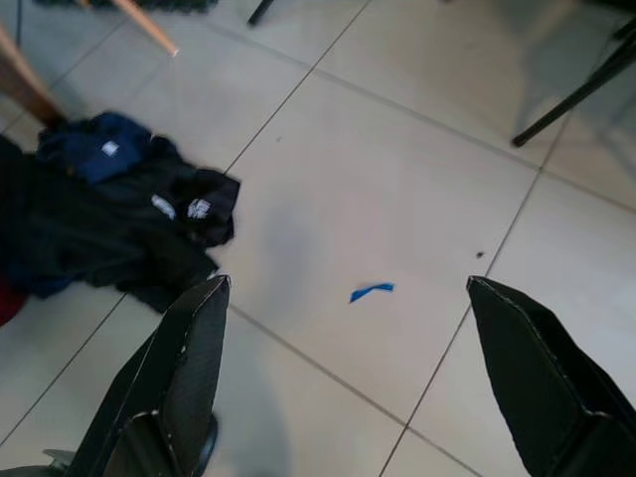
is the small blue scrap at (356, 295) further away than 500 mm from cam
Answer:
Yes
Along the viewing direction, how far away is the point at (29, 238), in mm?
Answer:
774 mm
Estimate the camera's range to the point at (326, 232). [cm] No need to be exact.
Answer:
85 cm
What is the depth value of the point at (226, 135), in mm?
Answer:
973 mm
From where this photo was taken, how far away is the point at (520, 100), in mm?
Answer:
932 mm
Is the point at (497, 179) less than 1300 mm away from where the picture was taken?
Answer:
Yes
